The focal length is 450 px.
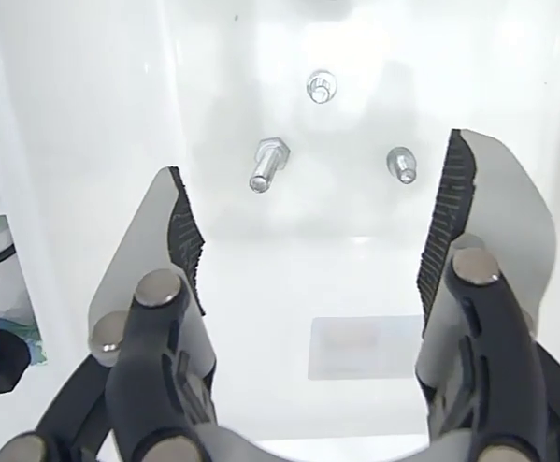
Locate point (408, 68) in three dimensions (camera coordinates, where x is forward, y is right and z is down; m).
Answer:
(0.176, 0.051, -0.067)

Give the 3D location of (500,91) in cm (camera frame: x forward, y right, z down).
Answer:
(17.5, 9.2, -5.9)

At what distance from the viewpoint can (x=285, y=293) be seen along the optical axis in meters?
0.234

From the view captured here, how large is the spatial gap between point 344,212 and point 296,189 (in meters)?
0.025

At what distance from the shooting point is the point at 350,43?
0.574 feet

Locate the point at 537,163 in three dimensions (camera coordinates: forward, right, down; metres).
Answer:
(0.187, 0.115, -0.029)

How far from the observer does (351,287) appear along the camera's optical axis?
22.9cm

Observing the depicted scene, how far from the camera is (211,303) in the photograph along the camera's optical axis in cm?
24.2

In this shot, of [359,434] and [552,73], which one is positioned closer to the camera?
[359,434]

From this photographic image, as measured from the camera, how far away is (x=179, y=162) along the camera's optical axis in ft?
0.683

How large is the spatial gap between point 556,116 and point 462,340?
0.487 feet

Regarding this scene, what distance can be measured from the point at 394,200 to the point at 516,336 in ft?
0.441

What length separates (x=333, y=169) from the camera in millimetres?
201

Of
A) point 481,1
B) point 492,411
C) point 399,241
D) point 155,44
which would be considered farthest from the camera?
point 399,241

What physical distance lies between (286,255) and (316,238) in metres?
0.017

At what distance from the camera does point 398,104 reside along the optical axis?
184mm

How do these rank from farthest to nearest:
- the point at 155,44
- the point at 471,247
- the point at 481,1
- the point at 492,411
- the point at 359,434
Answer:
1. the point at 155,44
2. the point at 481,1
3. the point at 359,434
4. the point at 471,247
5. the point at 492,411

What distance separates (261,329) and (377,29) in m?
0.159

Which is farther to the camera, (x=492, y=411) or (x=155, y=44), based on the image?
(x=155, y=44)

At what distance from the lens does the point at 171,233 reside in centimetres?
10.9

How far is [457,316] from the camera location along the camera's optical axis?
80 millimetres
